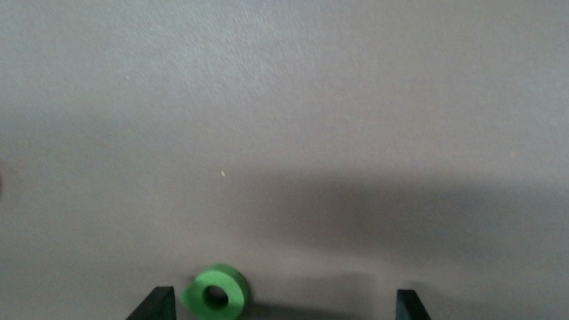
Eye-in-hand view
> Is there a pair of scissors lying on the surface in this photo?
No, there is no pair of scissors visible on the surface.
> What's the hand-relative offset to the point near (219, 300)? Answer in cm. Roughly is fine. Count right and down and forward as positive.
-3, +0, +0
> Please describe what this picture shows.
The picture shows a mostly bare, greyish surface with soft shadows, a green object with a round hole near the bottom edge, and the dark tips of a gripper at the bottom.
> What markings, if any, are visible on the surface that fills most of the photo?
The surface is mostly plain, with a few tiny pale specks on it.
